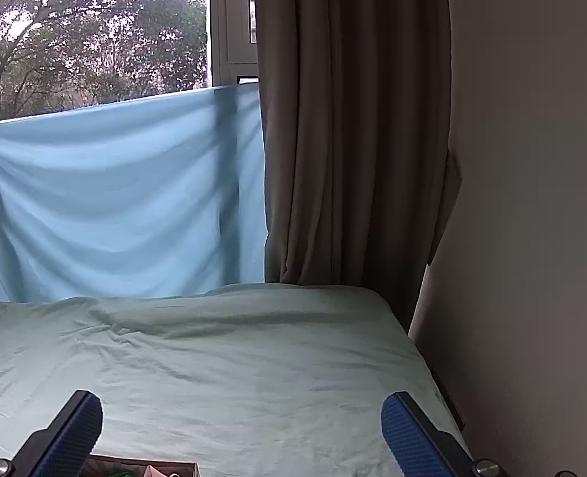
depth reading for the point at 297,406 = 65 cm
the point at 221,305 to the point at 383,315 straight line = 45 cm
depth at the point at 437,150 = 92 cm
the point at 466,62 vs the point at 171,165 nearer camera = the point at 466,62
